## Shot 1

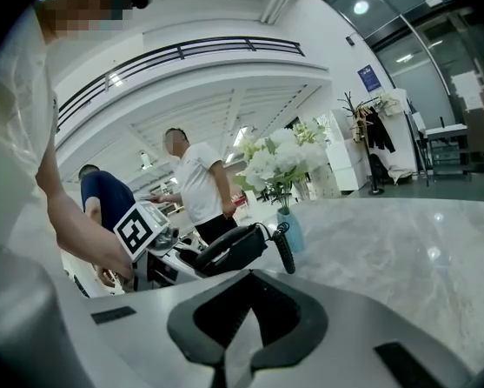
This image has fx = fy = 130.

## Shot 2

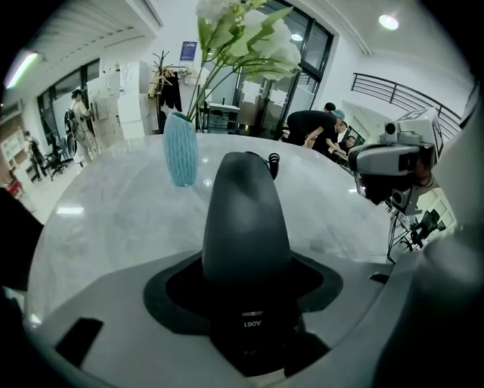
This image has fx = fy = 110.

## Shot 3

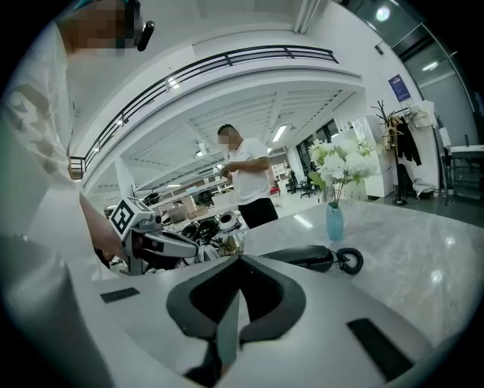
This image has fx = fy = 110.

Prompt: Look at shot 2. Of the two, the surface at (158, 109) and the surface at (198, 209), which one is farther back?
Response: The surface at (158, 109).

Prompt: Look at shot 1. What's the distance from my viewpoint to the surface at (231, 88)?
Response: 177 cm.

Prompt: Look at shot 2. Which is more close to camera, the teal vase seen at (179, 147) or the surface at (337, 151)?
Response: The teal vase seen at (179, 147).

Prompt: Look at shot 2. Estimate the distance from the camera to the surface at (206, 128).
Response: 268 cm.

